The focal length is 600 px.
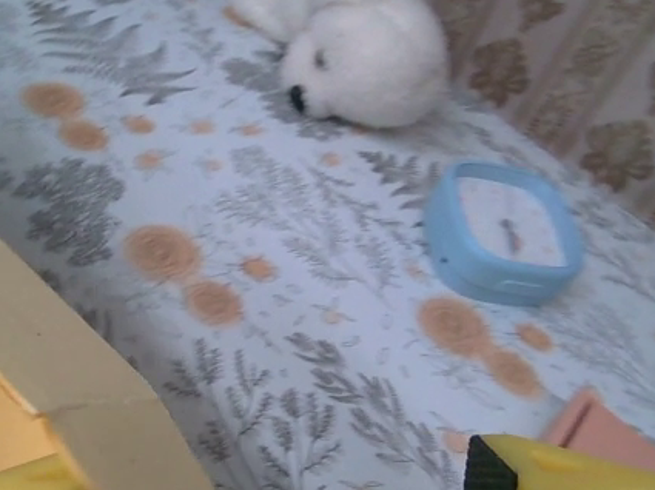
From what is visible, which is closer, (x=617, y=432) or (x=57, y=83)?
(x=617, y=432)

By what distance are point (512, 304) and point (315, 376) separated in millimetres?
152

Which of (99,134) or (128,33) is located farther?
(128,33)

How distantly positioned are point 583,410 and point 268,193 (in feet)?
0.716

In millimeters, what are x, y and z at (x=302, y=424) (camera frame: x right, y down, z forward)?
(-12, 82, 277)

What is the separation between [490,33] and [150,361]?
1.620 feet

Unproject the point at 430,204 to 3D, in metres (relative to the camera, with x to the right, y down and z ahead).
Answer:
(0.068, -0.027, 0.402)

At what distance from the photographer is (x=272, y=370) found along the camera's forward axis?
292mm

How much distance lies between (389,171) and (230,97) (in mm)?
133

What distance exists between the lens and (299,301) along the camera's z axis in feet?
1.087

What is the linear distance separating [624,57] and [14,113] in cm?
49.4

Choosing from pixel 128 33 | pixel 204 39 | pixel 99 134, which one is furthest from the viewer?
pixel 204 39

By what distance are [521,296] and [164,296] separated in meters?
0.216

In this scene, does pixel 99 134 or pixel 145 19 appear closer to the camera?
pixel 99 134

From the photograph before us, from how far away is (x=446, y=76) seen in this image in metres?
0.444

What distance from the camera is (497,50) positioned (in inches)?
24.03

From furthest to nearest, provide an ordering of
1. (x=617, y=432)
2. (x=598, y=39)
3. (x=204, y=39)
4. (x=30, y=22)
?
(x=598, y=39) > (x=204, y=39) > (x=30, y=22) > (x=617, y=432)

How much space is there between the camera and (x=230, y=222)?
356 mm

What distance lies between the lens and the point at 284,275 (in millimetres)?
341

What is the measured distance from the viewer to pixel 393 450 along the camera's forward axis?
0.284 meters

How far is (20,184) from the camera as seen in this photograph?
32.3 centimetres

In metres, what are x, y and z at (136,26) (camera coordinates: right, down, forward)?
(-0.158, -0.181, 0.487)

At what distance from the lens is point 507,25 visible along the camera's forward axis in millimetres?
595
